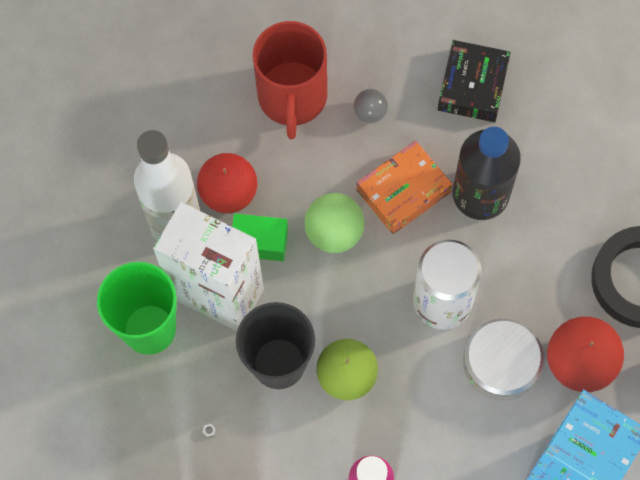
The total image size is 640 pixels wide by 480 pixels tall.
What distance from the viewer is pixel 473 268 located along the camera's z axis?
1566 millimetres

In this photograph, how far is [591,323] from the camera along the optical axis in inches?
63.01

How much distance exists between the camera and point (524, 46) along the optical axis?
70.18 inches

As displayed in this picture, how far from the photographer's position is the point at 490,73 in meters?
1.742

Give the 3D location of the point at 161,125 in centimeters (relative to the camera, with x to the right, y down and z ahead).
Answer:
(-18.4, -13.3, 175.6)

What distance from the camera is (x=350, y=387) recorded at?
1598mm

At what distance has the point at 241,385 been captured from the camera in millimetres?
1653

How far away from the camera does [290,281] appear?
169.2 cm

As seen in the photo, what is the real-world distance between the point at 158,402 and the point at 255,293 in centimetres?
15.9

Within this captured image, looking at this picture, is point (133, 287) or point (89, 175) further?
point (89, 175)

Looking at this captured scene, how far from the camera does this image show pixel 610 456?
142.2 centimetres

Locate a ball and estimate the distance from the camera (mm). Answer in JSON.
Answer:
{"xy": [370, 105], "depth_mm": 1719}

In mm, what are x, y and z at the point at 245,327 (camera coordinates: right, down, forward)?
(-78, 92, 1588)

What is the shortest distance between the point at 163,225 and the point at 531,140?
0.438m

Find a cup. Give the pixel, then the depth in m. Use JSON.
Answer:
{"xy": [275, 344], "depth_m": 1.664}

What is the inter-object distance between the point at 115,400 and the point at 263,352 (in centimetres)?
16.9

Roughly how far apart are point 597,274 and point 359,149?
306 millimetres

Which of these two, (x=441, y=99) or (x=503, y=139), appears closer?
(x=503, y=139)
